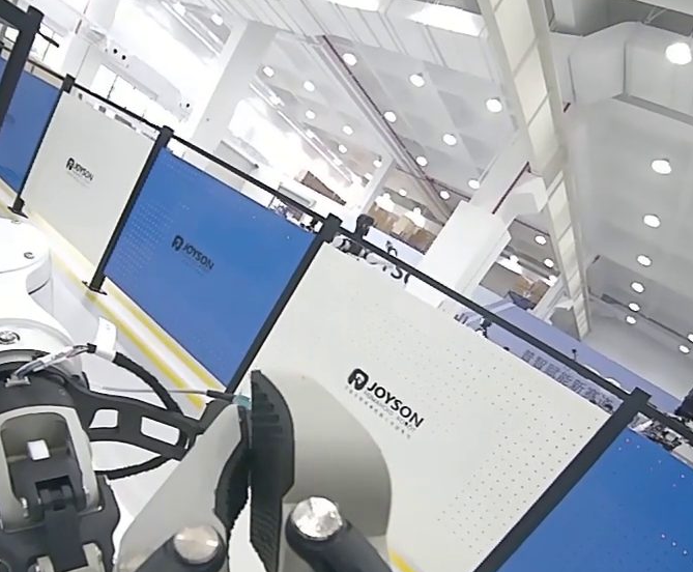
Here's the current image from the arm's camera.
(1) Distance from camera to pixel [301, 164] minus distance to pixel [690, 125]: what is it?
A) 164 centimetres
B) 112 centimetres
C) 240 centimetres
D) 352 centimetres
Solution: A) 164 centimetres
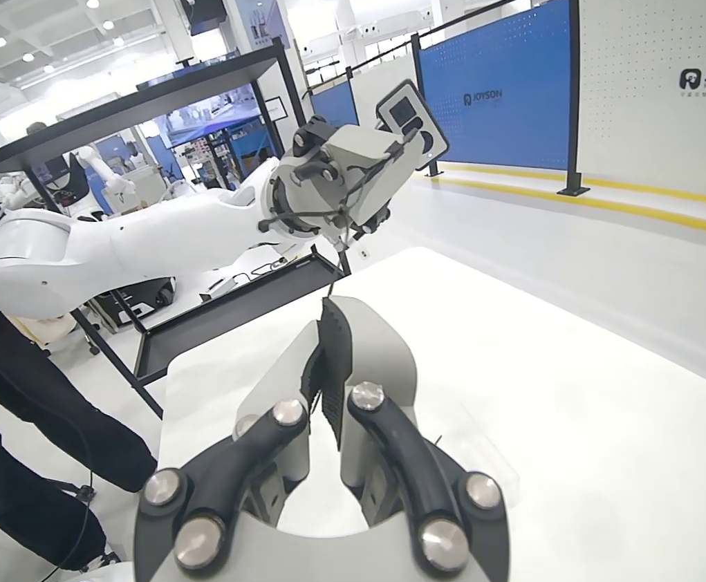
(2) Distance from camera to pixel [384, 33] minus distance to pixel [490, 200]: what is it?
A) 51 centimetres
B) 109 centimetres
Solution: B) 109 centimetres
